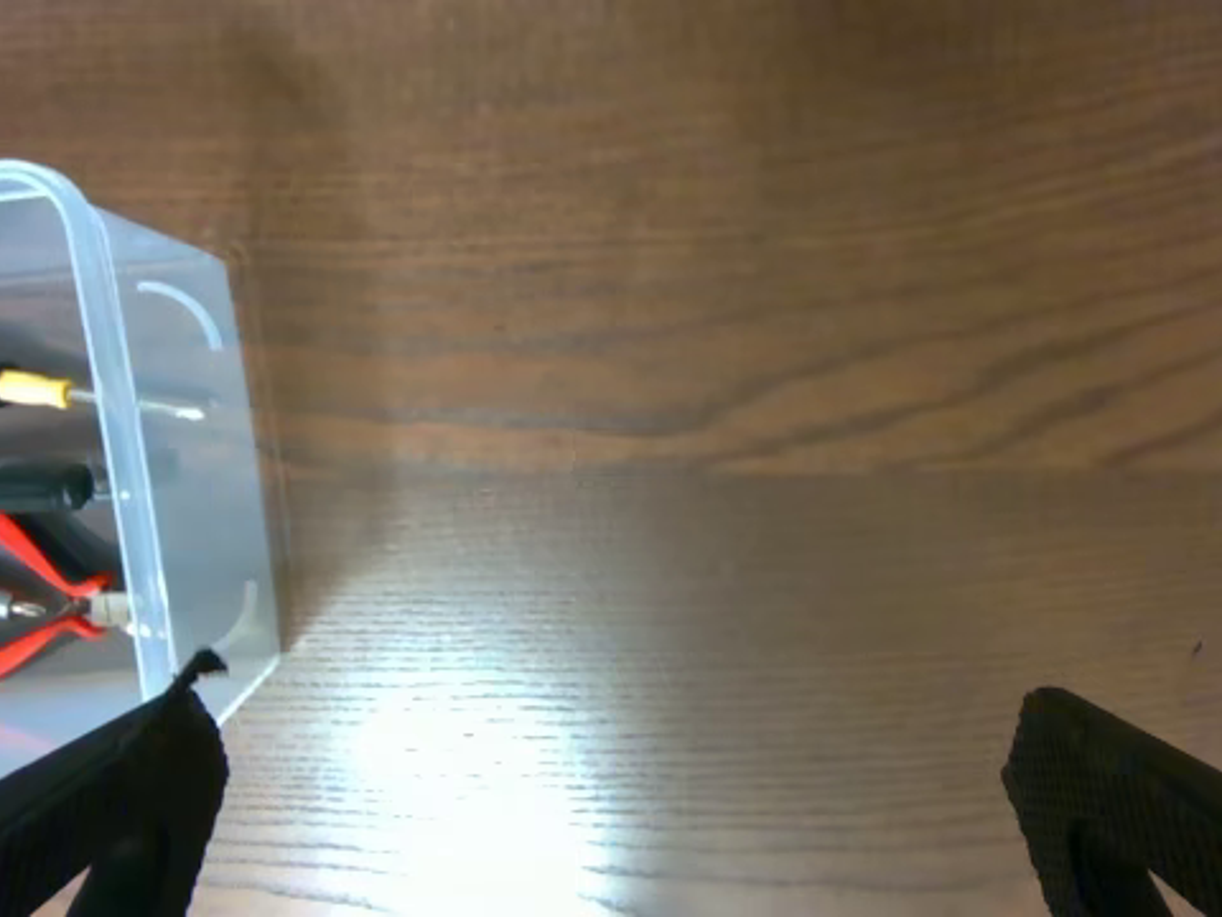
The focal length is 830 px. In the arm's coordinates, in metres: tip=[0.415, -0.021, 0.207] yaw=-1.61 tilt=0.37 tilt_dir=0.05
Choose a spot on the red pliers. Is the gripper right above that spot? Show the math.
Red pliers: pixel (98, 607)
Going straight down, the gripper lands at: (633, 511)
Gap right in the picture ~ -0.204 m
Gap up in the picture ~ -0.037 m
Picture right, in the arm's axes = (cos(yaw), sin(yaw)) = (cos(-1.61), sin(-1.61)) = (-0.039, -0.999)
Picture up, in the arm's axes = (-sin(yaw), cos(yaw)) = (0.999, -0.039)
Move = gap right * picture right + gap up * picture up = -0.204 * (-0.039, -0.999) + (-0.037) * (0.999, -0.039) = (-0.029, 0.205) m
New position = tip + move = (0.415, -0.021) + (-0.029, 0.205) = (0.386, 0.184) m
Length of the move = sqrt((-0.029)**2 + 0.205**2) = 0.207 m
Lined up (within 0.02 m)? 0.207 >= 0.02, so no
